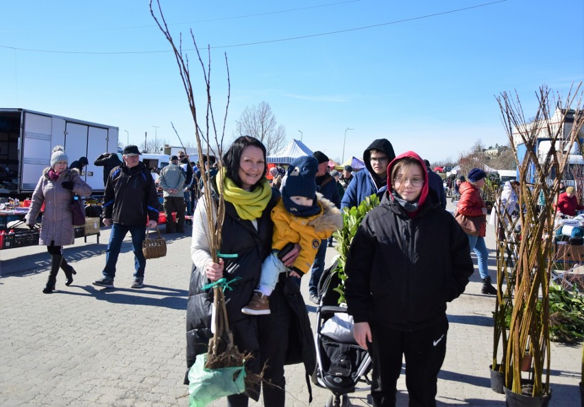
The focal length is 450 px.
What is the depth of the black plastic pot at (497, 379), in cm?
377.6
